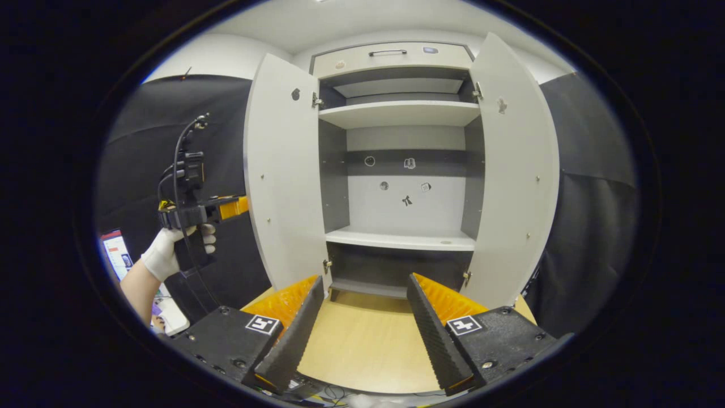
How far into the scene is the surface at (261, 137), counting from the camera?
About 28.3 centimeters
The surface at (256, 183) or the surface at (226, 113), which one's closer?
The surface at (256, 183)
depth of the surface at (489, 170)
About 35.2 centimeters
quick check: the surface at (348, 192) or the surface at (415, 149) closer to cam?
The surface at (415, 149)
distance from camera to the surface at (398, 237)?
About 62.7 centimeters
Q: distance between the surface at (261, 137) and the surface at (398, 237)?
About 54.1 centimeters
